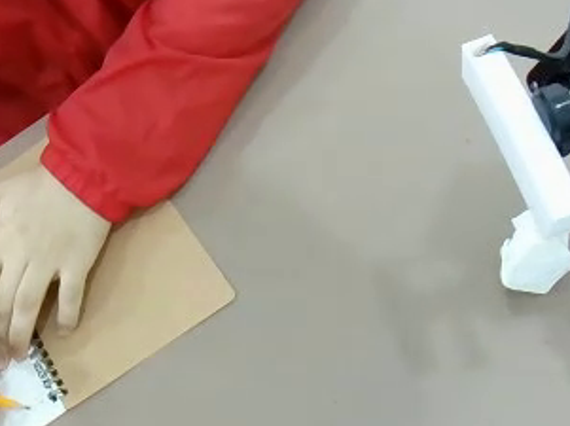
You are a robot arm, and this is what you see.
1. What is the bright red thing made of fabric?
A jacket sleeve
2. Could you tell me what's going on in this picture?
A person in red sleeves rests a hand on an open notebook on a grey-brown surface, with a white mechanical part at the right.
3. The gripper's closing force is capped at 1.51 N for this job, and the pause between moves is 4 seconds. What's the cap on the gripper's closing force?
The closing force is capped at 1.51 N.
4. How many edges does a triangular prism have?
A triangular prism has nine edges.
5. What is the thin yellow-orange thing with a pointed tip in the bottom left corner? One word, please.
Pencil
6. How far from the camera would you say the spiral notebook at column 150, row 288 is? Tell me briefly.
From the lens, the spiral notebook at column 150, row 288 is about 46.6 cm away.
